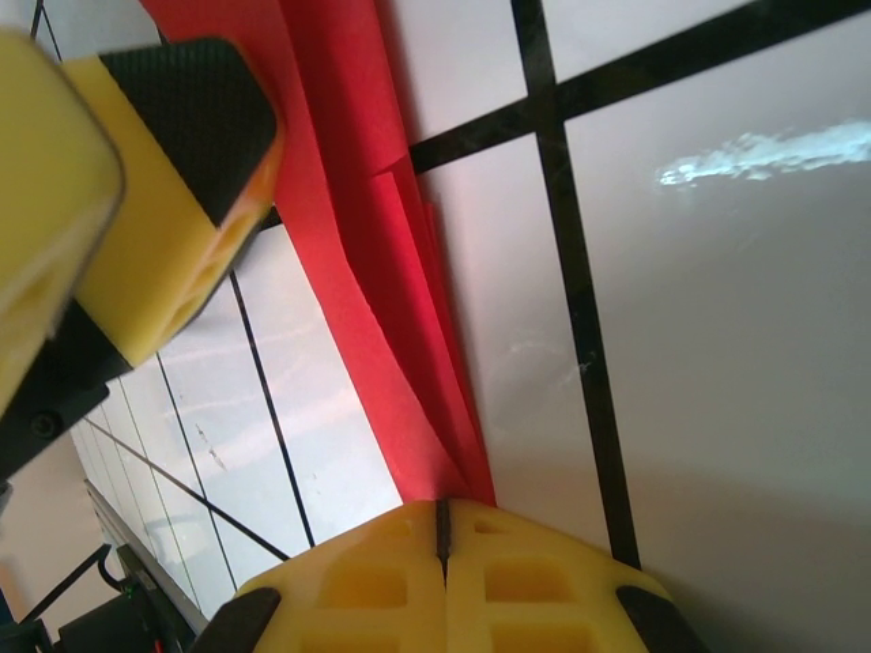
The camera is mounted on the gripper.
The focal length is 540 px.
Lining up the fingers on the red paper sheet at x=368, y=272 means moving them 12 millimeters to the left and 43 millimeters up.
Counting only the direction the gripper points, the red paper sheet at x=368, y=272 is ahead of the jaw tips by 10 millimeters.
